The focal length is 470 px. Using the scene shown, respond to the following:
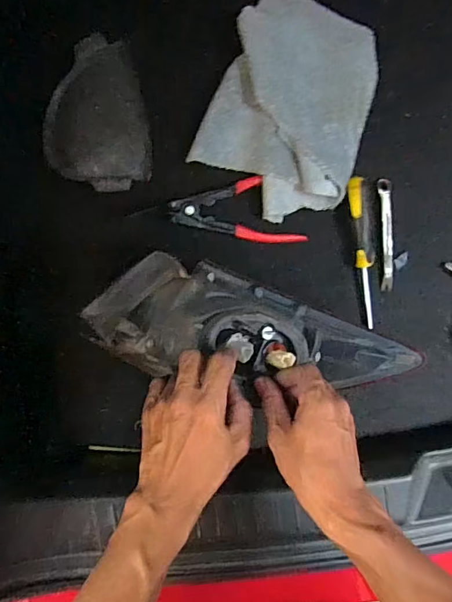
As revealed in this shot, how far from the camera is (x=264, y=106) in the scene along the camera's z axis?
557mm

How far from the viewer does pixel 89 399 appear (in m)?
0.589

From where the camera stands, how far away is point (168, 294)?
489mm

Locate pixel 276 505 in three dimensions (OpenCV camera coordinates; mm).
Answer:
(58, 232, 529)

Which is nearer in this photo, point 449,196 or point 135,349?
point 135,349

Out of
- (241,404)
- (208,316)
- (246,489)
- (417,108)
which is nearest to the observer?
(241,404)

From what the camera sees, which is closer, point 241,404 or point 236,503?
point 241,404

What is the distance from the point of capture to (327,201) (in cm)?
59.1

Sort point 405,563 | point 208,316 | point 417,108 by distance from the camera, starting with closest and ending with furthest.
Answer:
point 405,563, point 208,316, point 417,108

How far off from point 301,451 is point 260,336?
135mm

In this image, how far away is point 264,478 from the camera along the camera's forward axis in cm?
53.7

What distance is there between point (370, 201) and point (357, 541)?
399mm

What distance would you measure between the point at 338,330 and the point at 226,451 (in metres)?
0.221

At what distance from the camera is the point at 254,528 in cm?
52.4

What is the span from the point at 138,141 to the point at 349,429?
0.401 m

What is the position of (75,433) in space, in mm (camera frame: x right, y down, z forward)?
(-187, 164, 576)

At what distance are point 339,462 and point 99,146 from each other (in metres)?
0.429

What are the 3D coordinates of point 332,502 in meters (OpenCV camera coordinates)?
(0.089, 0.169, 0.390)

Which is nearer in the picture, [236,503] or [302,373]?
[302,373]

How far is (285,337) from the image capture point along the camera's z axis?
51.5 cm

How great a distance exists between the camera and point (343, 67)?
1.857 feet

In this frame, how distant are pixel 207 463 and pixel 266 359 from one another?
155 mm

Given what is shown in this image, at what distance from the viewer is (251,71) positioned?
21.80 inches
